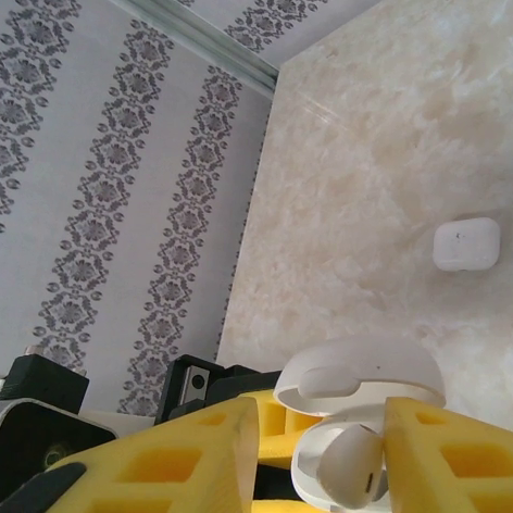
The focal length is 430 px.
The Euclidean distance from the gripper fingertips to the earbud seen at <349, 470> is 0.5 inches.
